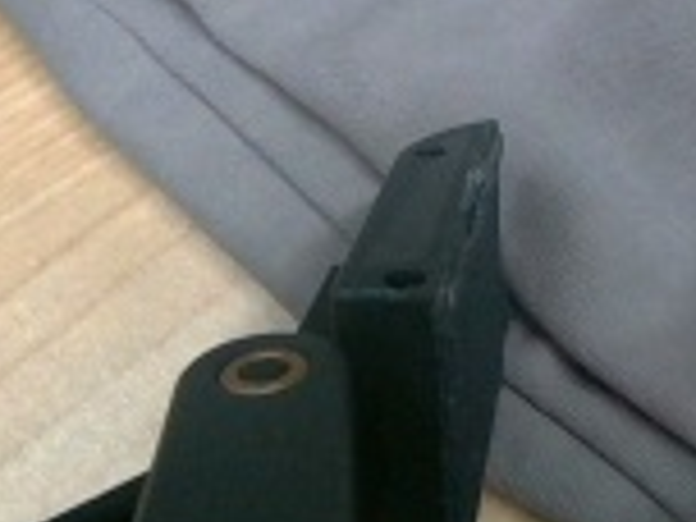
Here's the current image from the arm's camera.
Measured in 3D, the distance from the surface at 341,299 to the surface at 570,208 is 3.4 cm.
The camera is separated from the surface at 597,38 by 10.5 cm.
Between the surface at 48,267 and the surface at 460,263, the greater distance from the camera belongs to the surface at 48,267.
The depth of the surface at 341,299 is 7.4 cm.
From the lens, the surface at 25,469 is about 11.7 cm away.
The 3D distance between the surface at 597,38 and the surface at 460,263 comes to 4.2 cm.
